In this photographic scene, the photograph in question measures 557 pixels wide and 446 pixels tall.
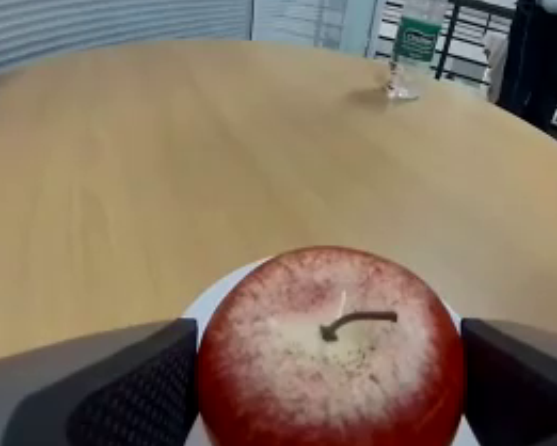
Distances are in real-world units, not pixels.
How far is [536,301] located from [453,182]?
13.5 centimetres

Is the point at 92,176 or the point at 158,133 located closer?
the point at 92,176

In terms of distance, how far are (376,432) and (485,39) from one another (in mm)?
2709

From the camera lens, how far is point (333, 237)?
209 millimetres

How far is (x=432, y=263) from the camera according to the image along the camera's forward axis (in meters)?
0.194

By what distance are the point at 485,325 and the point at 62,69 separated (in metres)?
0.611

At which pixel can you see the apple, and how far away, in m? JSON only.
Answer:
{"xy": [333, 378], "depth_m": 0.079}

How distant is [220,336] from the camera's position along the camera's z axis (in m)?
0.094

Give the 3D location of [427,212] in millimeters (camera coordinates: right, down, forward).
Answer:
(115, -6, 231)

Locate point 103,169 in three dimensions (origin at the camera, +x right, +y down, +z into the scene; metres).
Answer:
(-0.145, -0.040, 0.252)

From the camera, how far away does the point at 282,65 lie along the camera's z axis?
50.4cm

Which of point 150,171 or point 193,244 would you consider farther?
point 150,171

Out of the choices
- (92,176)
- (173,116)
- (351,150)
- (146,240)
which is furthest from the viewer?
(173,116)

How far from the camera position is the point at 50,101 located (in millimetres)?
350

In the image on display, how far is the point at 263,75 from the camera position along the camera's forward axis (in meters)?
0.452

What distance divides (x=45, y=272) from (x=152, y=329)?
127mm

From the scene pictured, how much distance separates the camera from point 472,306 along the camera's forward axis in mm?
168

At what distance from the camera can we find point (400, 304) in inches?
3.52
